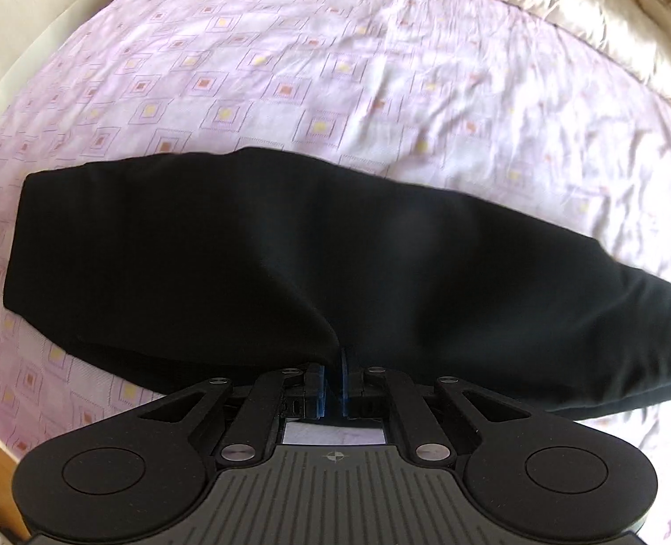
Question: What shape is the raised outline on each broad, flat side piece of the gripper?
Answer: A circle

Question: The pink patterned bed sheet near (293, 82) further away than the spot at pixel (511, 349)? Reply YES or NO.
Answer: YES

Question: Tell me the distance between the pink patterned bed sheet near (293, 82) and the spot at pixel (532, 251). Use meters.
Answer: Close to 0.242 m.

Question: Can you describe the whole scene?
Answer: A piece of black cloth is spread across a pale pink-purple sheet printed with small nested squares. A dark gripper reaches in from the bottom, with its fingertips at the cloth's lower edge. A shiny cream-colored fabric shows in the upper right corner.

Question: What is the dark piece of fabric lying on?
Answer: The dark fabric is lying on a light, patterned bed sheet.

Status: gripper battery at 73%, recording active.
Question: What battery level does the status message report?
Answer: 73%

